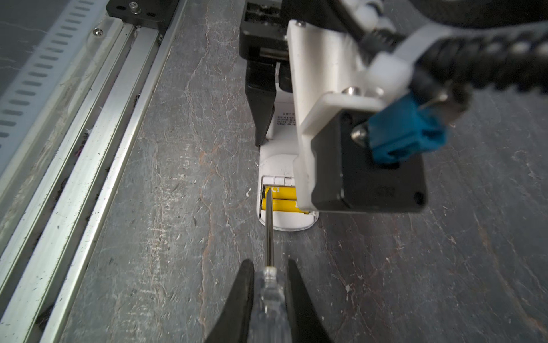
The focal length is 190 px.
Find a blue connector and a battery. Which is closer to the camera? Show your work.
Blue connector: at (406, 131), depth ≈ 4.8 cm
Battery: at (286, 193), depth ≈ 17.3 cm
Comparison: 4.8 < 17.3
Closer to the camera: blue connector
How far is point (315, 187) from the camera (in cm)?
7.7
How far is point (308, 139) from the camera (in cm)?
8.6
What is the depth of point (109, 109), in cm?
19.8
